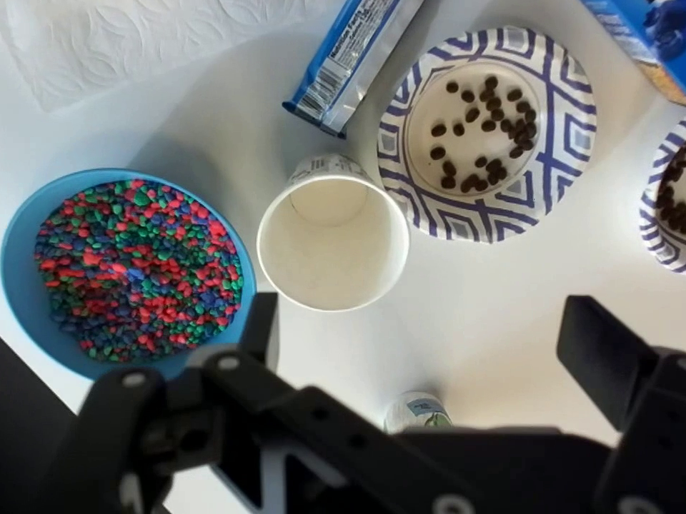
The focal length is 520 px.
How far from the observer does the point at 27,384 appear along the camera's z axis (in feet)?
2.65

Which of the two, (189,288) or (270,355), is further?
(189,288)

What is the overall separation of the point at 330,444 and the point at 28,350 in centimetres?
46.2

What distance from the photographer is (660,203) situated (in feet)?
1.39

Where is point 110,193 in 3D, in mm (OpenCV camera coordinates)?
(-166, -46, 368)

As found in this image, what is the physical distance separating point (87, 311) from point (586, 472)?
15.31 inches

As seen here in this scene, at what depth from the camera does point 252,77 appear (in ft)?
1.21

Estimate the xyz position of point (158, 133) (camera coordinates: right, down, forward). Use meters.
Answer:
(-0.135, -0.091, 0.380)

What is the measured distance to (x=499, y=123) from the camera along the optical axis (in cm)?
39.1

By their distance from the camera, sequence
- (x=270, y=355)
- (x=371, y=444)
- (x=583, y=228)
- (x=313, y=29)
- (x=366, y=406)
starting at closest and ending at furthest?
(x=371, y=444)
(x=270, y=355)
(x=313, y=29)
(x=583, y=228)
(x=366, y=406)

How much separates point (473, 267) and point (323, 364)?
15.8 cm

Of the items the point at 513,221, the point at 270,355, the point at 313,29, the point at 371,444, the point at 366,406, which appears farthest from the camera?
the point at 366,406

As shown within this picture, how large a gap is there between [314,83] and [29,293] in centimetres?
25.4

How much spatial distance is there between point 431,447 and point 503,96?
0.34m

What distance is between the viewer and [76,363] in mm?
389

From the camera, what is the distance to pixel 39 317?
379mm

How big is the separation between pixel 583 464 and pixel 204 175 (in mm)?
352

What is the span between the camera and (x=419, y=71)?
0.34 meters

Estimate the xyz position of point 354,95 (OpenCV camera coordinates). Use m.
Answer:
(0.007, -0.109, 0.355)

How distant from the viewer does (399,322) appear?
18.17 inches

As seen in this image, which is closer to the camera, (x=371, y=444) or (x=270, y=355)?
(x=371, y=444)

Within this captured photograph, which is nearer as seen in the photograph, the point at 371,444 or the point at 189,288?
the point at 371,444

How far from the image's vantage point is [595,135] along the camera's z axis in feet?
1.20
